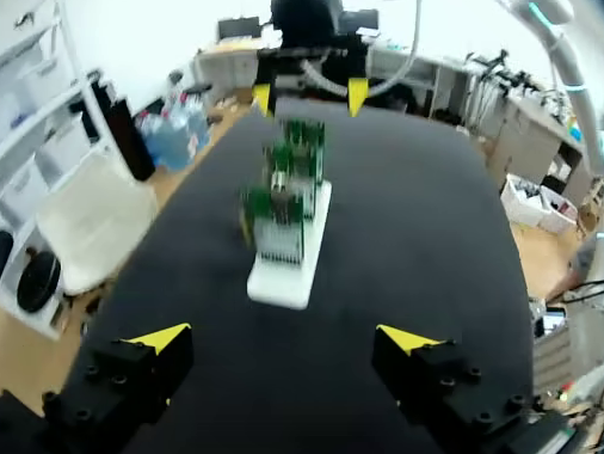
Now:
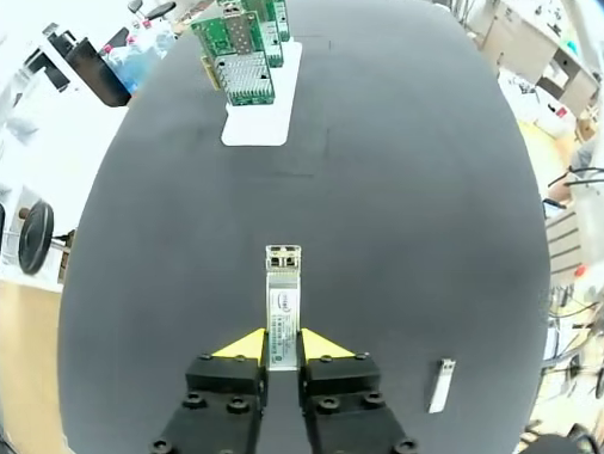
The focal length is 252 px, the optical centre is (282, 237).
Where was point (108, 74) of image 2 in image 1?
[138, 141]
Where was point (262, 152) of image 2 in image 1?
[284, 313]
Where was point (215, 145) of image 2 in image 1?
[240, 296]
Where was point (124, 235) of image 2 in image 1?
hidden
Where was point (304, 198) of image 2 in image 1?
[318, 365]
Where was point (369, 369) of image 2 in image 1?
on the gripper
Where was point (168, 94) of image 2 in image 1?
[198, 218]
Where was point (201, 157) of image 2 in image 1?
[225, 304]
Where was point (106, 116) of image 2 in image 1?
[130, 192]
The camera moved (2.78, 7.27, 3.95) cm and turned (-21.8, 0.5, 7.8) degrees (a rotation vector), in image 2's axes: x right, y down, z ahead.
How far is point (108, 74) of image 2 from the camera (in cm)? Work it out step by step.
Same point in image 1: (138, 141)
Lens distortion: too large to triangulate
Depth by eye ≈ 122.6 cm
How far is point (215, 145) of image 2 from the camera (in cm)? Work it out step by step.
Same point in image 1: (240, 296)
Lens distortion: too large to triangulate
Depth by eye ≈ 29.0 cm
